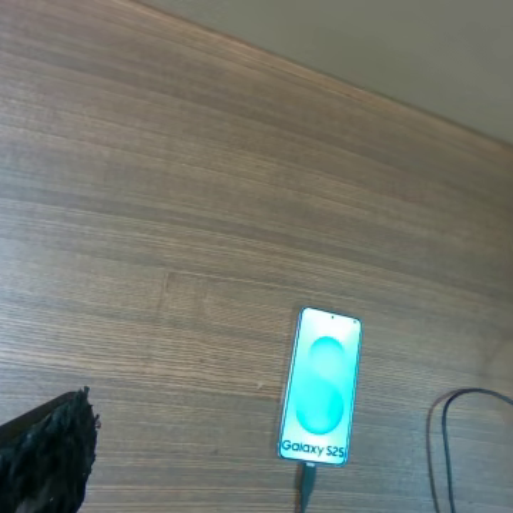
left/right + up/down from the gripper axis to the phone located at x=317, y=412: Move the gripper 0.3 centimetres left and 26.2 centimetres down.
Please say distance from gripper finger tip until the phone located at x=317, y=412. My estimate: 37.4 centimetres.
